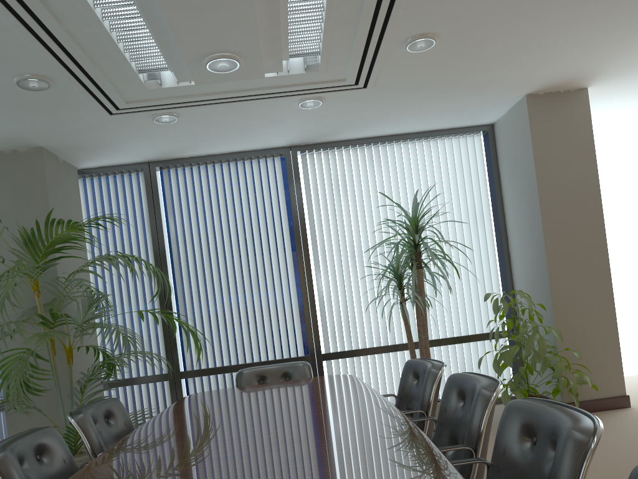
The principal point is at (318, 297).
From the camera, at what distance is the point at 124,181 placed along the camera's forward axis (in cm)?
597

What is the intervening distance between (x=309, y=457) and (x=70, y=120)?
12.1ft

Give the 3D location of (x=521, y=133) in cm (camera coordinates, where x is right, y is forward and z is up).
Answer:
(198, 537, 161)

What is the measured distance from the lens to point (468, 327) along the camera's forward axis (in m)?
6.11

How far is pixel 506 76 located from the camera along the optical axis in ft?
15.3

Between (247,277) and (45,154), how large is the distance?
7.40 ft

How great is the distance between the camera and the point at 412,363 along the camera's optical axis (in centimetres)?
385

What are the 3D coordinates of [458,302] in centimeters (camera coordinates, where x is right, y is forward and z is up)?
(156, 611, -5)

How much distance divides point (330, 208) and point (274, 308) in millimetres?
1265

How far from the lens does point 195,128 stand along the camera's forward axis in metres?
5.00

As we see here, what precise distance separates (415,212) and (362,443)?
313 cm

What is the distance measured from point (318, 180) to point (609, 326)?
3287mm

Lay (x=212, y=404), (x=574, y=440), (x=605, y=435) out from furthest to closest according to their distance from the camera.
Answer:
(x=605, y=435)
(x=212, y=404)
(x=574, y=440)

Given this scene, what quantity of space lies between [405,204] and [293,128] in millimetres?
1539

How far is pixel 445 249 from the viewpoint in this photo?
610cm

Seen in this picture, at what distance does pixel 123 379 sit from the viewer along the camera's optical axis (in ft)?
19.1

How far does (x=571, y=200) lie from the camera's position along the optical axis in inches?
204

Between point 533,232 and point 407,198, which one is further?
point 407,198

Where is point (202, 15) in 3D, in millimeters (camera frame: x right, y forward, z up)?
(-590, 2791, 1435)

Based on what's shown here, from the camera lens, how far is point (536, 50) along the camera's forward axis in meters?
4.18

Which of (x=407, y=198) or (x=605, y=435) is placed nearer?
(x=605, y=435)

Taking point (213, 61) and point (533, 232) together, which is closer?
point (213, 61)

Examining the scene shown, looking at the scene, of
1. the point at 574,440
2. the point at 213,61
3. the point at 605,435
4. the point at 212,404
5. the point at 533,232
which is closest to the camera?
the point at 574,440
